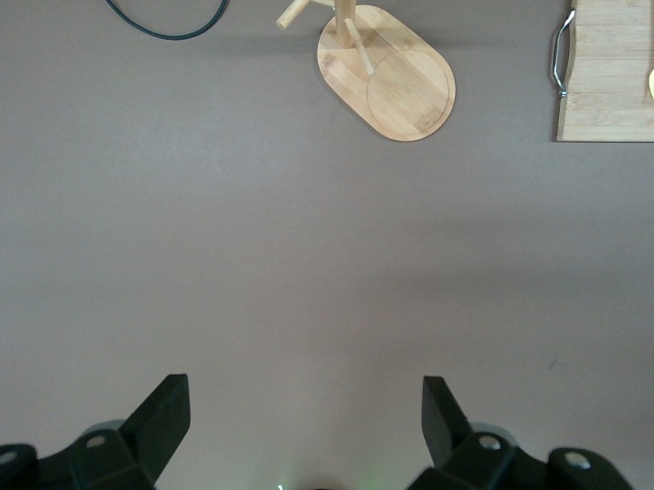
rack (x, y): (399, 82)
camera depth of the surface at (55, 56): 59 centimetres.
